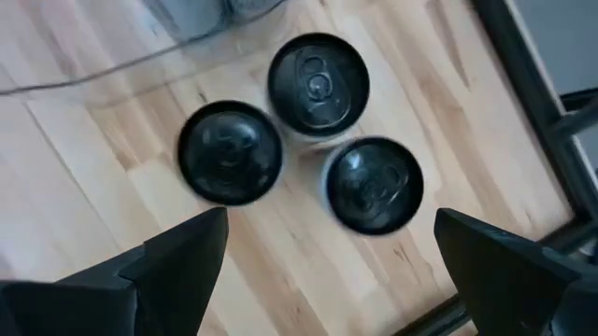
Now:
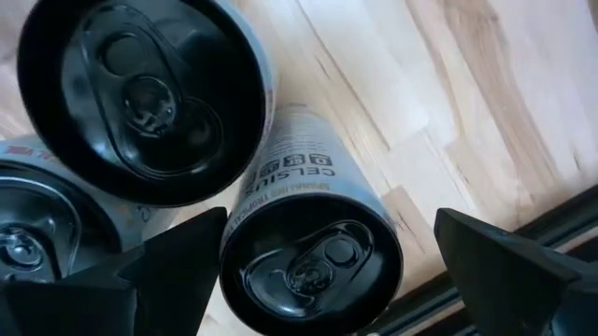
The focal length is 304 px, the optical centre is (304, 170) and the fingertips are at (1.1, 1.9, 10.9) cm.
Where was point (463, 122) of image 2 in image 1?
[445, 175]
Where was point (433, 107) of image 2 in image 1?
[425, 162]
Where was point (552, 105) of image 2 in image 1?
[504, 171]
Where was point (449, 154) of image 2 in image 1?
[437, 198]
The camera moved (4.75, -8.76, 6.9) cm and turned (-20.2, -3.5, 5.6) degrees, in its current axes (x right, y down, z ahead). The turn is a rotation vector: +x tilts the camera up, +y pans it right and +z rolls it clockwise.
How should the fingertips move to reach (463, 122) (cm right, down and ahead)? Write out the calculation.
Match in image 1: (445, 175)
Lens distortion: small
With the camera's turn undone = (445, 175) rotated by (20.2, 3.5, -5.6) degrees = (473, 45)
Disparity in y = 45 - 122 = -77 px
Pixels from centre = 45 - 170 = -125 px
Depth = (focal length * move down - pixels from centre * move ahead) / disparity = (304 * (-8.76) - (-125) * 6.9) / (-77) = (-2663.04 - (-862.5)) / (-77) = -1800.54 / (-77) = 23.4 cm
Right of the camera ≈ 12.4 cm
Down from the camera ≈ -3.7 cm
From the fingertips = (right, down, depth) - fingertips = (12.4, -3.7, 23.4) - (1.1, 1.9, 10.9) = (11.3, -5.6, 12.5) cm
Between the fingers? no
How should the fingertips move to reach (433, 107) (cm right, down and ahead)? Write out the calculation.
Match in image 1: (425, 162)
Lens distortion: small
With the camera's turn undone = (425, 162) rotated by (20.2, 3.5, -5.6) degrees = (451, 32)
Disparity in y = 32 - 107 = -75 px
Pixels from centre = 32 - 170 = -138 px
Depth = (focal length * move down - pixels from centre * move ahead) / disparity = (304 * (-8.76) - (-138) * 6.9) / (-75) = (-2663.04 - (-952.2)) / (-75) = -1710.84 / (-75) = 22.8 cm
Right of the camera = (x - centre x) * depth / focal length = (433 - 304) * 22.8 / 304 = 9.7 cm
Down from the camera = (y - centre y) * depth / focal length = (107 - 170) * 22.8 / 304 = -4.7 cm
From the fingertips = (right, down, depth) - fingertips = (9.7, -4.7, 22.8) - (1.1, 1.9, 10.9) = (8.6, -6.6, 11.9) cm
Between the fingers? no
